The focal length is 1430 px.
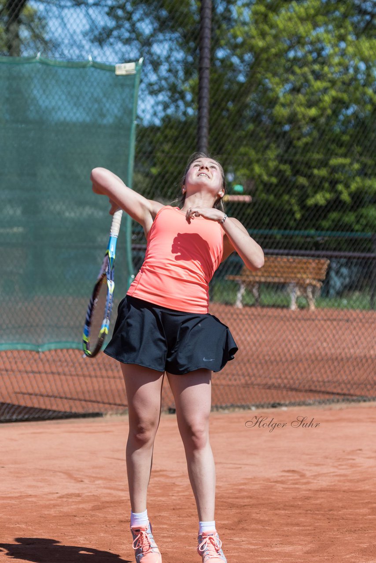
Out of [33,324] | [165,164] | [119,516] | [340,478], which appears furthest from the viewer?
[165,164]

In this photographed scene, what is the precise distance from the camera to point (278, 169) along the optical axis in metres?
16.5

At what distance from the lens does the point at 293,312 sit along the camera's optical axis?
25.2 metres

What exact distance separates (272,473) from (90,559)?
10.1ft

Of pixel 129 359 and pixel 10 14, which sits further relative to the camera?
pixel 10 14

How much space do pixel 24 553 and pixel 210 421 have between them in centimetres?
576

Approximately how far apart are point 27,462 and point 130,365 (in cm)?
385

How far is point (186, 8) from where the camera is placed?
45.8ft

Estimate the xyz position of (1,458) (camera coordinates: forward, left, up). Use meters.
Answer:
(9.15, 1.19, -1.14)

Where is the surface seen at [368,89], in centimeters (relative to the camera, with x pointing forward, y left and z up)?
(1872, -237, 252)

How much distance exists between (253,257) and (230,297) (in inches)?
627

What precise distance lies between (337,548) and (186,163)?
8.94m

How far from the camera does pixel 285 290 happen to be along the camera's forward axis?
88.0 feet

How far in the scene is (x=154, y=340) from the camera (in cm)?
536

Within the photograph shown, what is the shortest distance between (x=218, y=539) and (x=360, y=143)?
10303mm

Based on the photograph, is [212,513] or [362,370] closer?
[212,513]

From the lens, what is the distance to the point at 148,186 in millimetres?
14062

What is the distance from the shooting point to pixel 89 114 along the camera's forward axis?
11406 millimetres

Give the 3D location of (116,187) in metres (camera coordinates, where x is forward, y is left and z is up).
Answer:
(5.82, 0.29, 0.38)

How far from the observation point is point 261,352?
18.7 meters

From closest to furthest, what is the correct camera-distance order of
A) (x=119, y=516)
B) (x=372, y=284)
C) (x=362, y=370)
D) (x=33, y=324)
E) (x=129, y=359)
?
(x=129, y=359) → (x=119, y=516) → (x=33, y=324) → (x=362, y=370) → (x=372, y=284)

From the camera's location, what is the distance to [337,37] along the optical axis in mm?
26484

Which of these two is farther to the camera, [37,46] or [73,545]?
[37,46]
